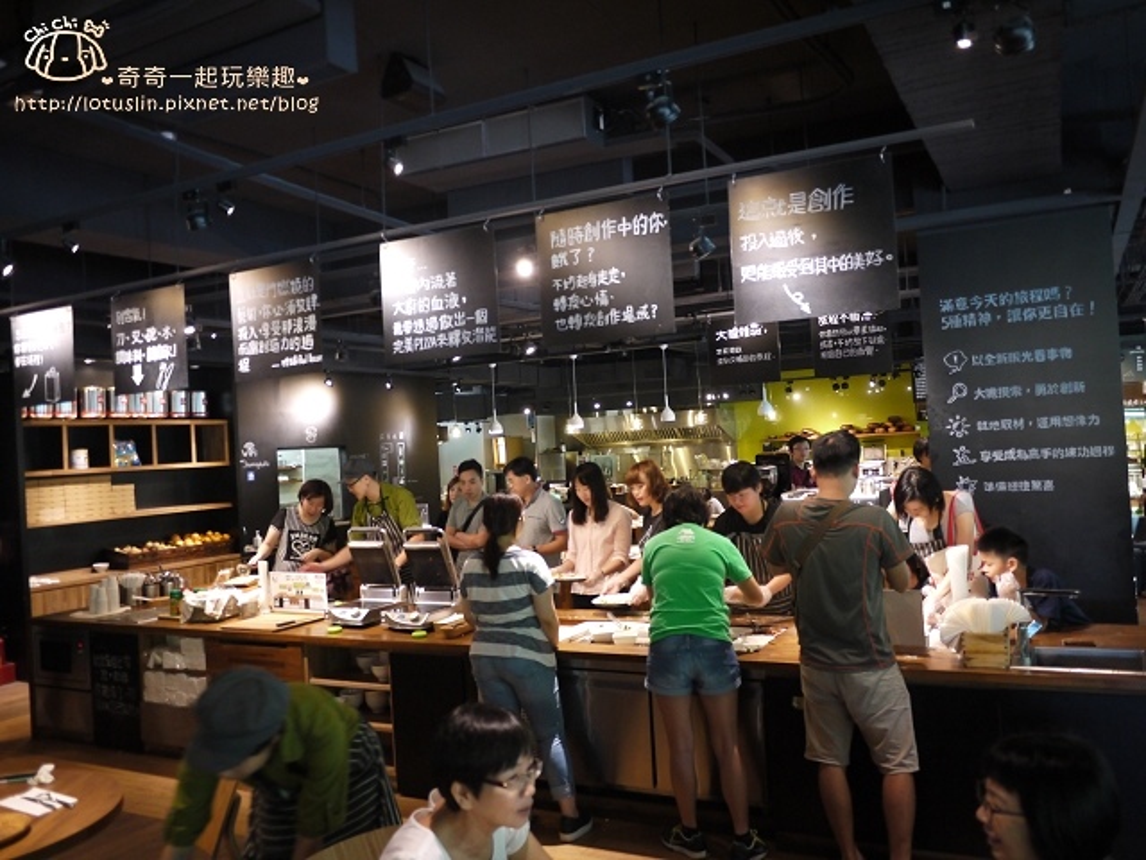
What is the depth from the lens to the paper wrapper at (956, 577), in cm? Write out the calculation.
Opposite edges: (957, 545), (961, 600)
Actual size across the line of sight: about 22.9 cm
Size in pixels = sqrt((961 - 957)^2 + (600 - 545)^2) = 55 px
Focal length: about 930 px
Distance = focal length * actual size / size in pixels = 930 * 22.9 / 55 = 387.2 cm
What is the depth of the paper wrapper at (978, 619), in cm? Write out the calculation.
Opposite edges: (938, 631), (1027, 609)
Actual size across the line of sight: about 34.5 cm
Size in pixels = sqrt((1027 - 938)^2 + (631 - 609)^2) = 92 px
Distance = focal length * actual size / size in pixels = 930 * 34.5 / 92 = 348.8 cm
